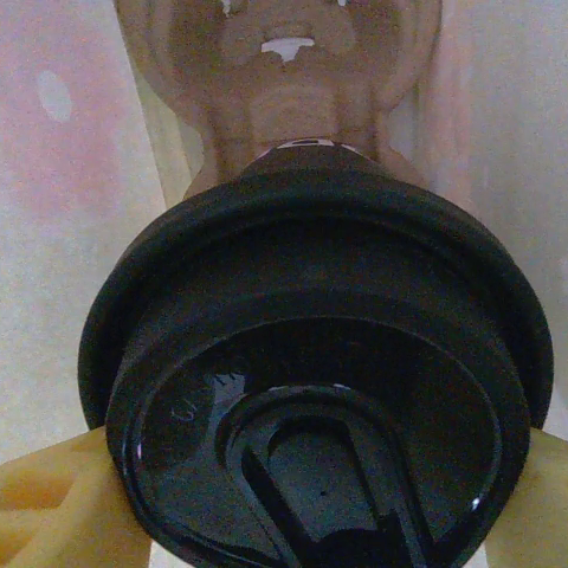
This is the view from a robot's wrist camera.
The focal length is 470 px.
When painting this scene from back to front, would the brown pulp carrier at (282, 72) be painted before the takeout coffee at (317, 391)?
Yes.
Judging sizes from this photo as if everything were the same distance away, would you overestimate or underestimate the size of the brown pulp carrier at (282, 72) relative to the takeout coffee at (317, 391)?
Underestimate.
